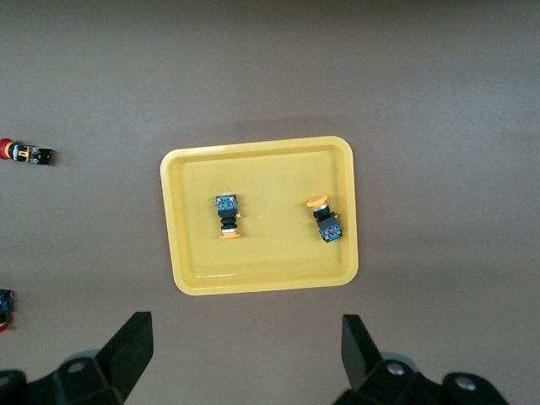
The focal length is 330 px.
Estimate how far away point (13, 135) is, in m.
0.596
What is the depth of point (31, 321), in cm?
63.9
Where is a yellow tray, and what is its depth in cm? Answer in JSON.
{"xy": [262, 262], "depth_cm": 61.1}
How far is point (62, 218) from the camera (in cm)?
61.3
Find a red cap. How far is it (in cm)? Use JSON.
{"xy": [5, 148], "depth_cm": 56.7}
